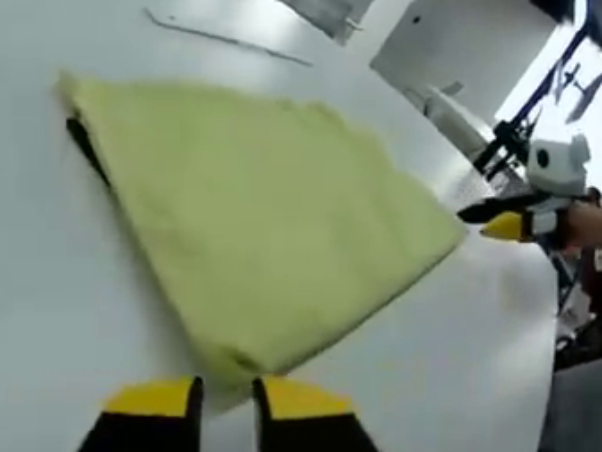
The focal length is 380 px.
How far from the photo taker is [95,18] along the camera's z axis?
0.993 feet

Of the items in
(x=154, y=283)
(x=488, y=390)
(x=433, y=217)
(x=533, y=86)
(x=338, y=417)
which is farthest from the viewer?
(x=533, y=86)

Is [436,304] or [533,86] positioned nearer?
[436,304]

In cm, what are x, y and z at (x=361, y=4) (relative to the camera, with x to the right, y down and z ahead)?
(85.2, -262.4, 395.1)

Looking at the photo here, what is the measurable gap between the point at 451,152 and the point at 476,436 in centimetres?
68.1

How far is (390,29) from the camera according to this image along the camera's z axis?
14.486ft

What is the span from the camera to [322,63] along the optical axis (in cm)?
66.3

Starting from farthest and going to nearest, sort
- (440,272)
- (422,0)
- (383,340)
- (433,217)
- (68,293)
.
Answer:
(422,0)
(433,217)
(440,272)
(383,340)
(68,293)

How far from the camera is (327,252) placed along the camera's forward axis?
0.755 ft

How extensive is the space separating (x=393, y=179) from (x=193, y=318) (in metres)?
0.307

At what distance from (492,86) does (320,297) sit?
530.7 cm

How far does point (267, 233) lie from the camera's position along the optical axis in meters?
0.209

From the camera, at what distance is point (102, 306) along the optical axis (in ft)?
0.416

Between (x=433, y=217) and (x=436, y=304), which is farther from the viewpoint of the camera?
(x=433, y=217)

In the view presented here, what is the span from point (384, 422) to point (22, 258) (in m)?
0.182

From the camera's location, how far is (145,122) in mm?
215

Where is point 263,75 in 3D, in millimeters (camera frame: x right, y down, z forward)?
(-39, -176, 418)

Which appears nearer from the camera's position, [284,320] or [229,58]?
[284,320]

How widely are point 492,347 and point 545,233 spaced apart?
163 mm

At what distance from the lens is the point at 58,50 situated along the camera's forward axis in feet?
0.740

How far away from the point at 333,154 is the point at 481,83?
16.921ft

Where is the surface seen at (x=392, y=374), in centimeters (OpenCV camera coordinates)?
(5.4, 8.2, 19.6)

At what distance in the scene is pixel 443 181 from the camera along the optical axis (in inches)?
21.62
